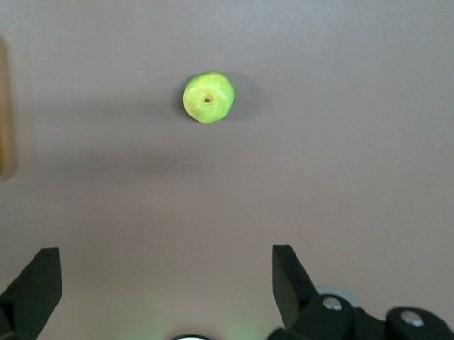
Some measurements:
The side-to-side move that centers the gripper on the apple located at 208,97 is 4.0 centimeters to the right.
In the wrist camera image, pointing straight at the apple located at 208,97 requires the gripper to move up.
